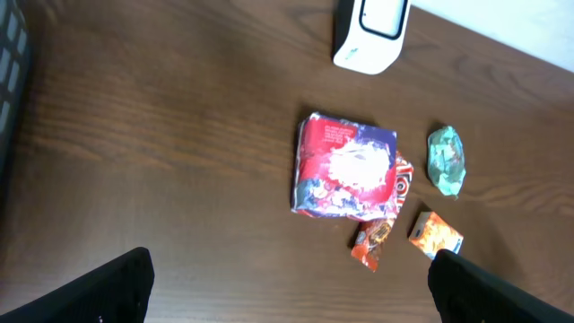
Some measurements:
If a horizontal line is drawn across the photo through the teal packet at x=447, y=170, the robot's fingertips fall below it.
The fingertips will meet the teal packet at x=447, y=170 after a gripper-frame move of 24.0 cm right, 13.5 cm down and 32.2 cm forward.
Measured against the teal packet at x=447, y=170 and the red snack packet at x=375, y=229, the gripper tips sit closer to the red snack packet.
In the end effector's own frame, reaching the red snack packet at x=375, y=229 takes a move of 11.5 cm right, 18.0 cm down and 24.1 cm forward.
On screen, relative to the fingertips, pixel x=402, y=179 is higher.
